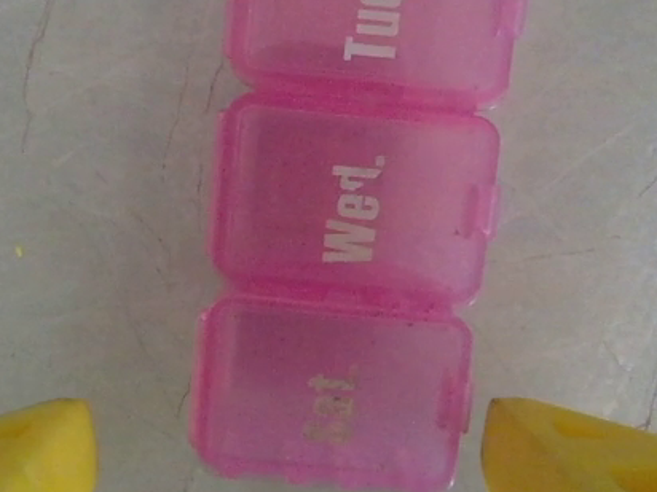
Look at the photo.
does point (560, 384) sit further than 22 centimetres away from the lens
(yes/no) no
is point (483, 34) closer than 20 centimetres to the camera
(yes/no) yes
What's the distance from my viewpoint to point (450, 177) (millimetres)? About 90 millimetres.
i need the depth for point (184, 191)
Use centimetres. 10.9 centimetres from the camera.
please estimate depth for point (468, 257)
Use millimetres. 92 millimetres from the camera.
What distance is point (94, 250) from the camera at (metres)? 0.110 metres.
